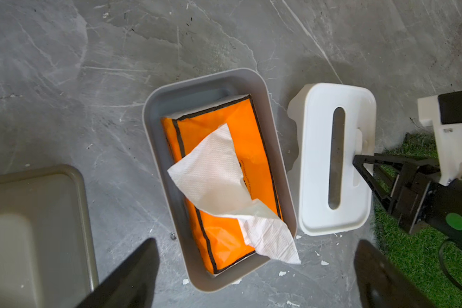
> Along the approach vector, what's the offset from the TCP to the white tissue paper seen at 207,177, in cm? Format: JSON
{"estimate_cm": 9}
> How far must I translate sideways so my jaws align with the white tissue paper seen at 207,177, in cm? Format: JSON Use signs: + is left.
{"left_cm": 4}
